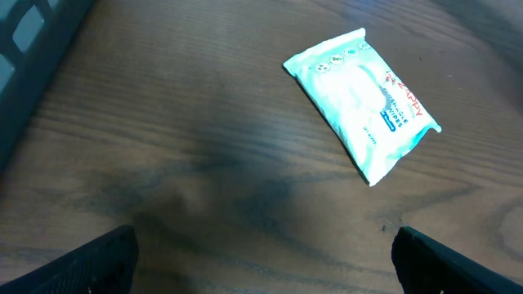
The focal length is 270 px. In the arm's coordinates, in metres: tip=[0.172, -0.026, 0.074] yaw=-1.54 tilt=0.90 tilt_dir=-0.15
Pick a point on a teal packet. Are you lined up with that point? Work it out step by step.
Teal packet: at (380, 121)
Spot straight below the gripper: (230, 253)
Offset right in the picture ≈ 0.105 m
Offset up in the picture ≈ 0.095 m
Picture right, in the arm's axes = (cos(yaw), sin(yaw)) = (cos(-1.54), sin(-1.54)) = (0.031, -1.000)
Picture up, in the arm's axes = (-sin(yaw), cos(yaw)) = (1.000, 0.031)
Move = offset right * picture right + offset up * picture up = 0.105 * (0.031, -1.000) + 0.095 * (1.000, 0.031) = (0.098, -0.102) m
Target = tip + move = (0.172, -0.026) + (0.098, -0.102) = (0.270, -0.128) m
Length of the move = sqrt(0.098^2 + (-0.102)^2) = 0.141 m
Lined up (within 0.02 m)? 0.141 >= 0.02, so no
